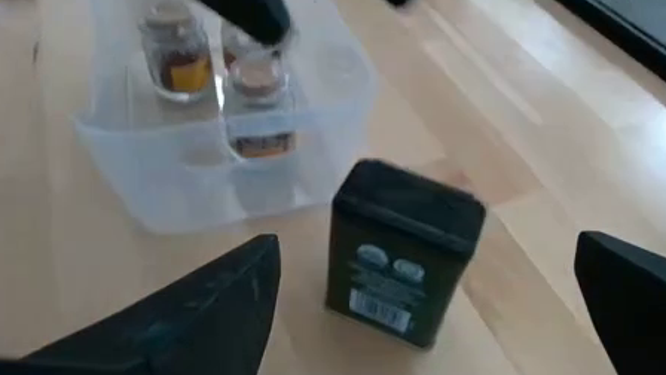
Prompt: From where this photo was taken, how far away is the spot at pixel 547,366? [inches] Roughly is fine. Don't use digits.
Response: Nine inches.

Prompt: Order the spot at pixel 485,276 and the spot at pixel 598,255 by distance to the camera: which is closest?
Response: The spot at pixel 598,255.

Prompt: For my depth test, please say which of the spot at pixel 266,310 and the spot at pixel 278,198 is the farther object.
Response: The spot at pixel 278,198.

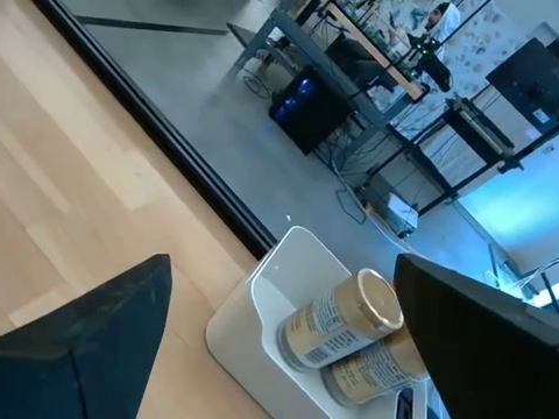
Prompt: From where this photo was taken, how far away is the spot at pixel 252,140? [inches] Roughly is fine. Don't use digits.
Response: One hundred inches.

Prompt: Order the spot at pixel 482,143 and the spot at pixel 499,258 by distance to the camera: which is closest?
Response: The spot at pixel 482,143.

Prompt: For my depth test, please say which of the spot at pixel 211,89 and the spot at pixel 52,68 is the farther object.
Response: The spot at pixel 211,89.

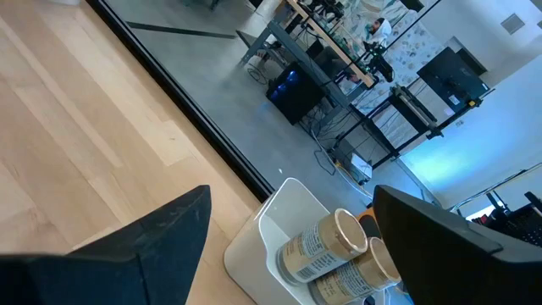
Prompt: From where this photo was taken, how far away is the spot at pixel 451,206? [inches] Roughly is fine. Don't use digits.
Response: One hundred sixty-nine inches.

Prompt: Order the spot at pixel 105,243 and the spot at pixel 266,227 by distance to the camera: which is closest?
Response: The spot at pixel 105,243.

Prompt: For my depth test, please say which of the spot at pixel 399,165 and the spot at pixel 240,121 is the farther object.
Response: The spot at pixel 399,165.

